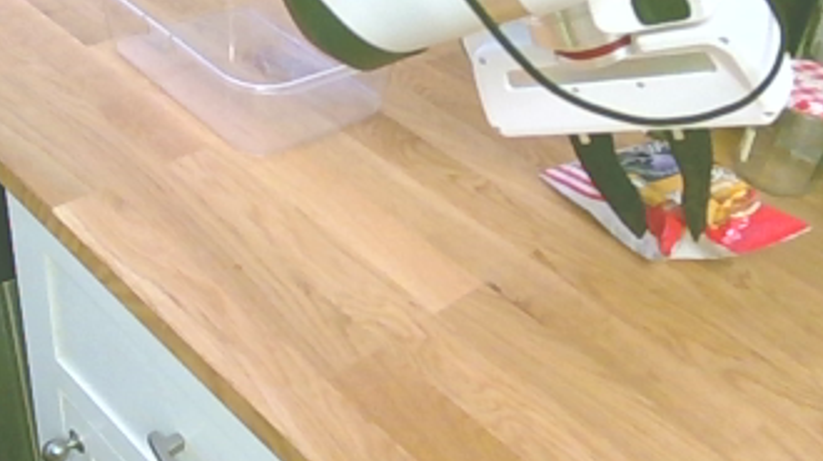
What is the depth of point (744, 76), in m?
0.546
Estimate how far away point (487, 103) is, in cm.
67.5
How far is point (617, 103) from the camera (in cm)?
61.2
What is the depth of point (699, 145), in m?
0.606
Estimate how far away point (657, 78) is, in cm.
58.4
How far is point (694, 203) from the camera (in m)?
0.637
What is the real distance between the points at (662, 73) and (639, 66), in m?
0.015
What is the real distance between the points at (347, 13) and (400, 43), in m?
0.032
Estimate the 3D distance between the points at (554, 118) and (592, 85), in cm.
4.1
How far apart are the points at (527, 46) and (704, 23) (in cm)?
11.9
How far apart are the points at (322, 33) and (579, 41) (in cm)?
15.8
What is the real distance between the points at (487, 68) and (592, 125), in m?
0.078
